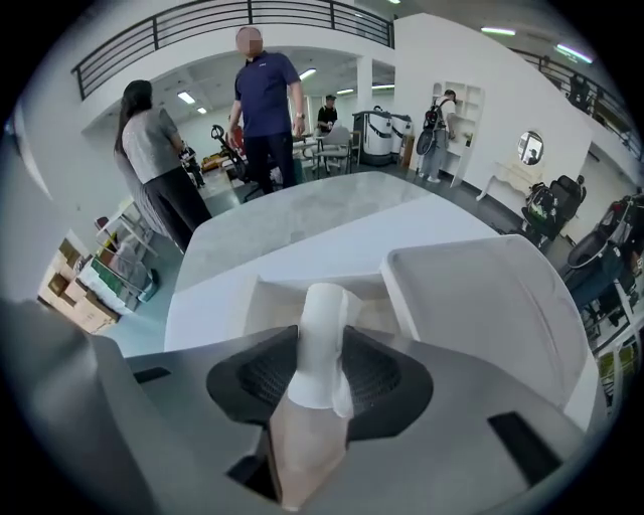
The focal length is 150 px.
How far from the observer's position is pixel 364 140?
2.548 meters

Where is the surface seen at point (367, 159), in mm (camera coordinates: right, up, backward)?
(916, 1974, -2763)

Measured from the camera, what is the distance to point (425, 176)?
2.399 m

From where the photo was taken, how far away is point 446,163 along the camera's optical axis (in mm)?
2408

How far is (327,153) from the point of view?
6.677 feet

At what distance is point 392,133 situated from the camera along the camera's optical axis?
8.222ft

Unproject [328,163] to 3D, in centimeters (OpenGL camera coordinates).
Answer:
(10.7, 177.3, -267.2)

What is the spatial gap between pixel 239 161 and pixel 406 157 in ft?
10.405

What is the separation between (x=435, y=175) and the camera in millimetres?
2248

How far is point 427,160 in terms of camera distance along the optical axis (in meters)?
2.189

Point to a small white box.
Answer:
(262,300)

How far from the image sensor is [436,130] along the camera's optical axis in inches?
71.61
